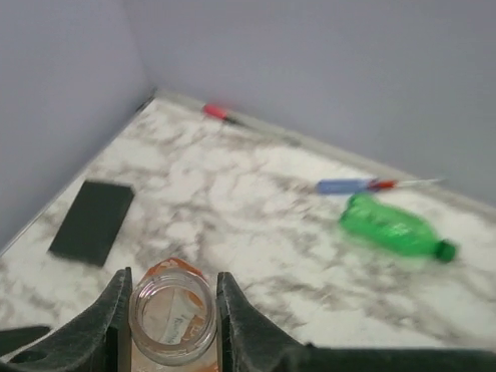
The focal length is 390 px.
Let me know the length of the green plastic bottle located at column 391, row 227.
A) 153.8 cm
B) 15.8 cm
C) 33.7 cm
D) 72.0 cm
B)

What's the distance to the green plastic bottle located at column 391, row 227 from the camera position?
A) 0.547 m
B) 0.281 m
A)

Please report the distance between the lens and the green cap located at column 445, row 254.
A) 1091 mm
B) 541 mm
B)

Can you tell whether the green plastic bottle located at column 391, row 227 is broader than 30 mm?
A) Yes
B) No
A)

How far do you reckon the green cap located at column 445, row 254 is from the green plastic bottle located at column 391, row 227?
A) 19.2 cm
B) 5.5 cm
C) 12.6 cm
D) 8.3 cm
D)

